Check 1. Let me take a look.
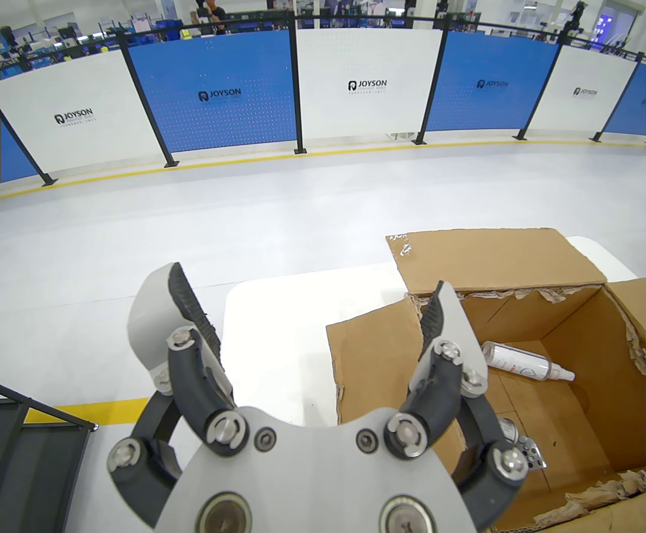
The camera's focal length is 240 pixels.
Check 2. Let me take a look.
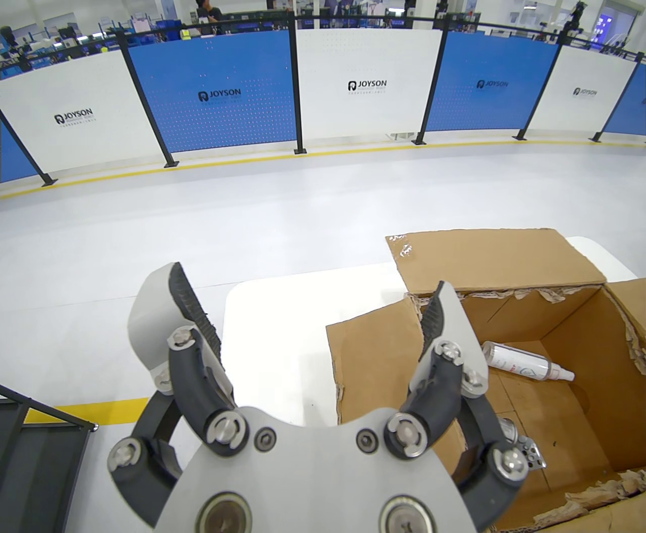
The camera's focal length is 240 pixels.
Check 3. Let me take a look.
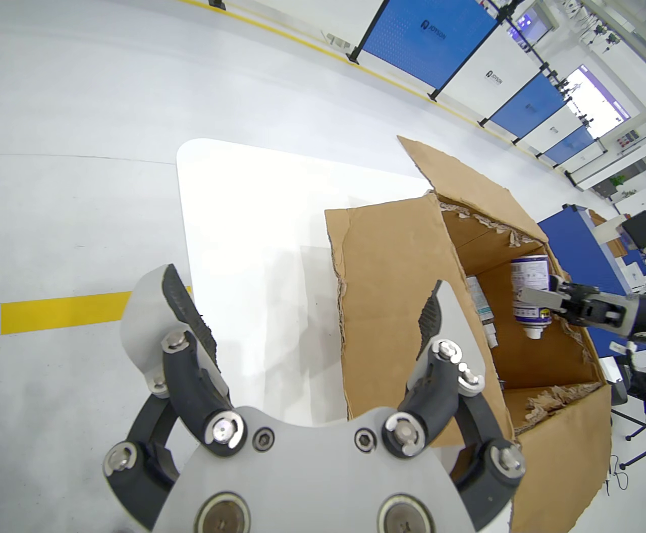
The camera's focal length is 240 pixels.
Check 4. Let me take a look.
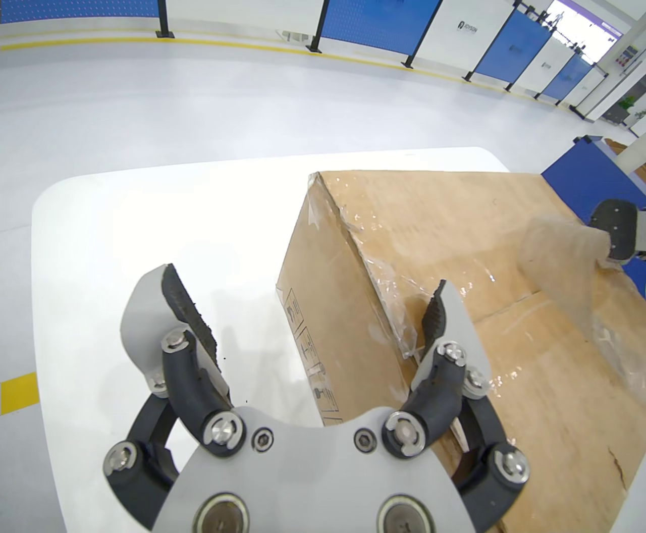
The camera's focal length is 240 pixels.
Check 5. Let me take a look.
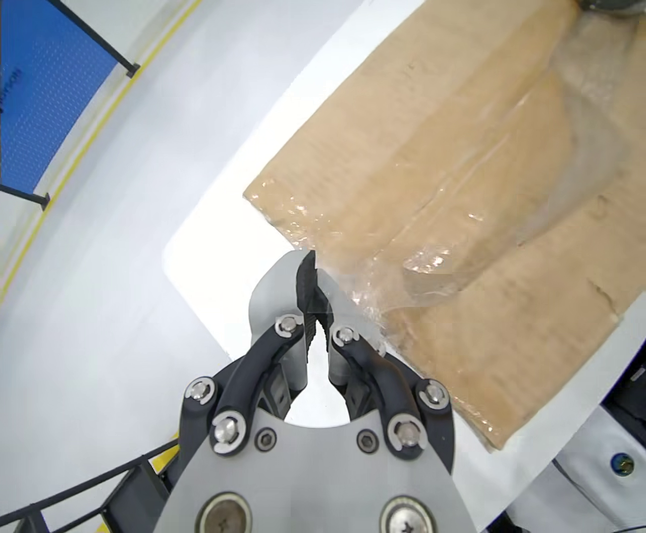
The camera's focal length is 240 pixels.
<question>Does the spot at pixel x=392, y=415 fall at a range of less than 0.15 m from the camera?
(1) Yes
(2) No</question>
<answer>1</answer>
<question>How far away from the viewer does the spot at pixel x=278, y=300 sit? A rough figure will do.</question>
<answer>0.1 m</answer>
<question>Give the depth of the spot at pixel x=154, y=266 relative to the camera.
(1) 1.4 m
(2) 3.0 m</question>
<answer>1</answer>
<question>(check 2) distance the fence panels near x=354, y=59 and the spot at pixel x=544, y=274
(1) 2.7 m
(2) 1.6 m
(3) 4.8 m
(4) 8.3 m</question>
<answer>1</answer>
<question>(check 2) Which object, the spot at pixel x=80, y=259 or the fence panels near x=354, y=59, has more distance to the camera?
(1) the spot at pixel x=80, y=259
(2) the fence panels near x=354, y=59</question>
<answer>2</answer>
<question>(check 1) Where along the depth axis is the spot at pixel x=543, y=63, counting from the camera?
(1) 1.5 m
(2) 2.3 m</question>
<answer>2</answer>
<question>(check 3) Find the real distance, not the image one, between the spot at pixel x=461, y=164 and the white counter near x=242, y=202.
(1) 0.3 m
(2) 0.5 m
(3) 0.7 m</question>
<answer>1</answer>
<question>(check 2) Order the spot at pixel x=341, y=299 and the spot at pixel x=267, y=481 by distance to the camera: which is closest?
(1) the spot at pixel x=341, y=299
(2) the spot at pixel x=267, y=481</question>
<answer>2</answer>
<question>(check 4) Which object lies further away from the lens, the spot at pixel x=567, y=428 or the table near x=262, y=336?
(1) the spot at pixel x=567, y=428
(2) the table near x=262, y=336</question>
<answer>2</answer>
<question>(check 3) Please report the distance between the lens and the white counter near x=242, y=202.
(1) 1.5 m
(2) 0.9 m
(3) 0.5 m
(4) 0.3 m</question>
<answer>4</answer>
